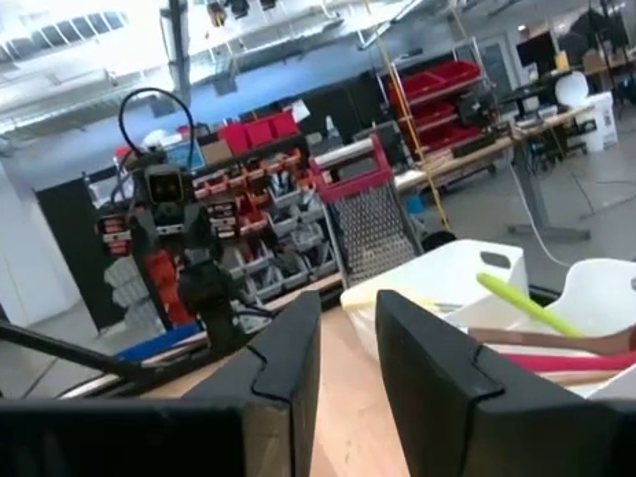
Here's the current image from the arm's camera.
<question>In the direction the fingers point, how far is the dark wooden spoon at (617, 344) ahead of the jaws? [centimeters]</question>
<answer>19.2 cm</answer>
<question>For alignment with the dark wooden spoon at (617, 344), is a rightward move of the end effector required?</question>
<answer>Yes</answer>
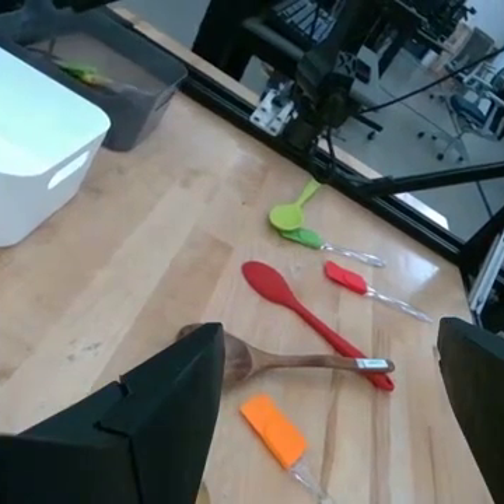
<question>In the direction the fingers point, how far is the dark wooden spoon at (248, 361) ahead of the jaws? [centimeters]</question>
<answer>22.3 cm</answer>
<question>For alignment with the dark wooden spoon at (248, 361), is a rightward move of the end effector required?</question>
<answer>No</answer>
